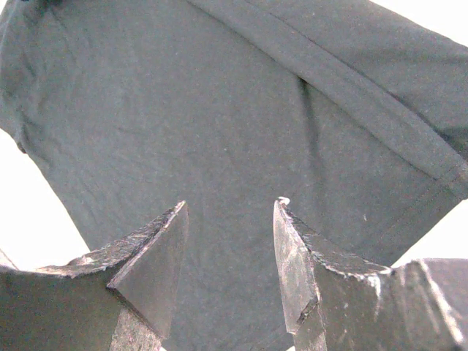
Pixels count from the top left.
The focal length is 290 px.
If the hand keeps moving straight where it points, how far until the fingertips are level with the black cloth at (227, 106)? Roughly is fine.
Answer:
0.16 m
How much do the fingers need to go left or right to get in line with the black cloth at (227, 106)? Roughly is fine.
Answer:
left 0.01 m
